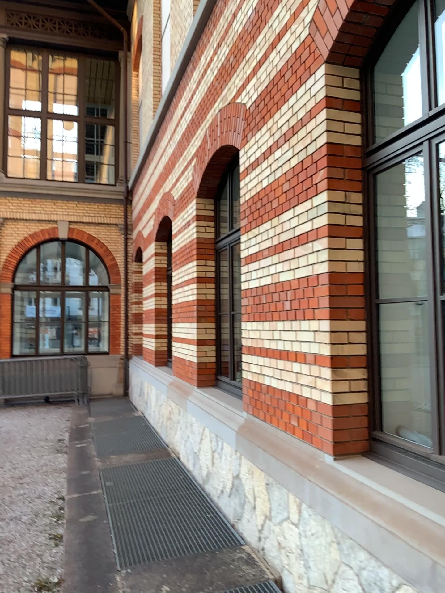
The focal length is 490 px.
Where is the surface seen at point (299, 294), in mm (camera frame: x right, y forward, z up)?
(516, 3271, -28)

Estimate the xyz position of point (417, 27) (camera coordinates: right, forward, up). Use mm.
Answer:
(1008, 2531, 1352)

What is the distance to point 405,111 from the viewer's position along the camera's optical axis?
2594 mm

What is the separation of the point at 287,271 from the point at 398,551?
187cm

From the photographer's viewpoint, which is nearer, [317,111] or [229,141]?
[317,111]

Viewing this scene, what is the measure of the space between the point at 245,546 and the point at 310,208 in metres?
2.54

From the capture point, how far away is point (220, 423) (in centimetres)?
464

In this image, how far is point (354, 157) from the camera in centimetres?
298

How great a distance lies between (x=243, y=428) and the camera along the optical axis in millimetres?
4121

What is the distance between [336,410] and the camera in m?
2.85

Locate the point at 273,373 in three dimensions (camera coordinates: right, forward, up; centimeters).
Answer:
(39, 367, -62)

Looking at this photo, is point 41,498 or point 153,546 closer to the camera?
point 153,546

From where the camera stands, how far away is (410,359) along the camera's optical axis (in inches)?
121

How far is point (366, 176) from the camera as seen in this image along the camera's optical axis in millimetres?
2990

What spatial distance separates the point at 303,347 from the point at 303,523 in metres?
1.05

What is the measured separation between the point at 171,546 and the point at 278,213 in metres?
2.63

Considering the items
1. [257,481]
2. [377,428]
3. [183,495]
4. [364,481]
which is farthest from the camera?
[183,495]

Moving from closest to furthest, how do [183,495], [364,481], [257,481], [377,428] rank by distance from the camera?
[364,481]
[377,428]
[257,481]
[183,495]

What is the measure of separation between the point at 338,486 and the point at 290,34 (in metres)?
2.97

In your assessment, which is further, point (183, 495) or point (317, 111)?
point (183, 495)

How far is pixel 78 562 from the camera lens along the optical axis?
11.7ft

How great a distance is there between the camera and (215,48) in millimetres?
4988

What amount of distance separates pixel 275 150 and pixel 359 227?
1.04 metres
